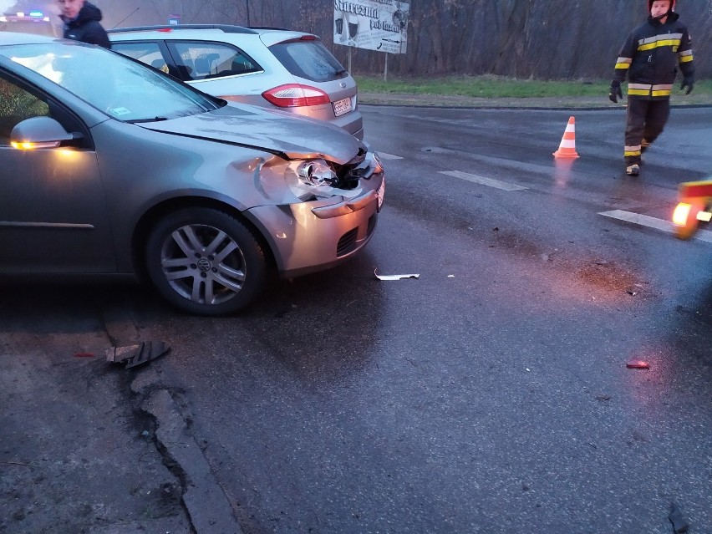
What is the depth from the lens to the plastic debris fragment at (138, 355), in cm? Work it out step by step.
Edges: (107, 361), (170, 348)
True span across the view ~ 37.0 cm
Span in pixels = sqrt((170 - 107)**2 + (361 - 348)**2) = 64 px
Focal length ~ 640 px
Distance from the camera = focal length * true span / span in pixels = 640 * 37.0 / 64 = 370.0 cm
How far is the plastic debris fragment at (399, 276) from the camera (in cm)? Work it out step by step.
Edges: (373, 273), (418, 278)
True span across the view ~ 33.7 cm
Span in pixels = sqrt((418 - 373)**2 + (278 - 273)**2) = 45 px
Distance from the camera = focal length * true span / span in pixels = 640 * 33.7 / 45 = 479.3 cm
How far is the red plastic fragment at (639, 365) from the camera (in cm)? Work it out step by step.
Edges: (626, 364), (650, 365)
True span across the view ~ 13.1 cm
Span in pixels = sqrt((650 - 626)**2 + (365 - 364)**2) = 24 px
Distance from the camera = focal length * true span / span in pixels = 640 * 13.1 / 24 = 349.3 cm
